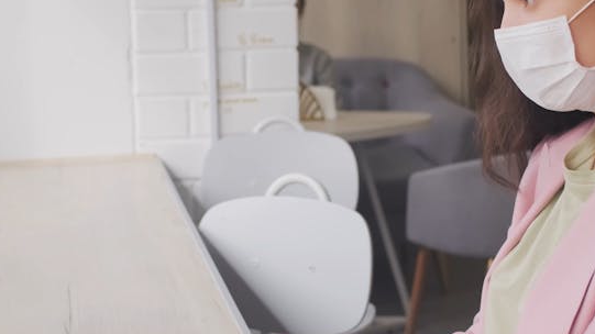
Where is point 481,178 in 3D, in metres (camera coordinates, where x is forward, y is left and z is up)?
(3.68, -0.54, -0.03)

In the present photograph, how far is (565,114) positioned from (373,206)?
128 inches

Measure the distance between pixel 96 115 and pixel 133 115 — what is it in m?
0.09

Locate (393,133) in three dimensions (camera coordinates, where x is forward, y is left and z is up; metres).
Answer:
(4.24, -0.33, 0.11)

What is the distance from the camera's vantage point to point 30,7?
2976mm

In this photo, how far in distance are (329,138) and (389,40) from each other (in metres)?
3.29

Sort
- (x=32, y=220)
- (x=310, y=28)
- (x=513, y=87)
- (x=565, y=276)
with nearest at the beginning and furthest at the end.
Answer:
(x=565, y=276)
(x=513, y=87)
(x=32, y=220)
(x=310, y=28)

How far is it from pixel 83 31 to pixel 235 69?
381 millimetres

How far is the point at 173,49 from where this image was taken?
9.88ft

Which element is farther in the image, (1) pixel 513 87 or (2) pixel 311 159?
(2) pixel 311 159

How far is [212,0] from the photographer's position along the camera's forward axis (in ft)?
9.83

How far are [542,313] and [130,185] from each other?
59.9 inches

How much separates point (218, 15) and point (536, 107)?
158cm

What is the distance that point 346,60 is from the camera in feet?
19.7

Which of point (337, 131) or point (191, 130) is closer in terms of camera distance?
point (191, 130)

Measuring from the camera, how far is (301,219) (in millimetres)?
2106

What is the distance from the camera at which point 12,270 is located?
1.92 metres

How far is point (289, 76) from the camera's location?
10.1 ft

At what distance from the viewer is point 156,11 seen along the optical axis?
3.00 m

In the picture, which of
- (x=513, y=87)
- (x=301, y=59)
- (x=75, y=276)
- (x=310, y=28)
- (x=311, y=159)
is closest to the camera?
(x=513, y=87)

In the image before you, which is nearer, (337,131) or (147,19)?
(147,19)

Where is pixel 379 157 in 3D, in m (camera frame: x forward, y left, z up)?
(5.26, -0.35, 0.04)

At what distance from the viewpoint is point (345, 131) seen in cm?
404
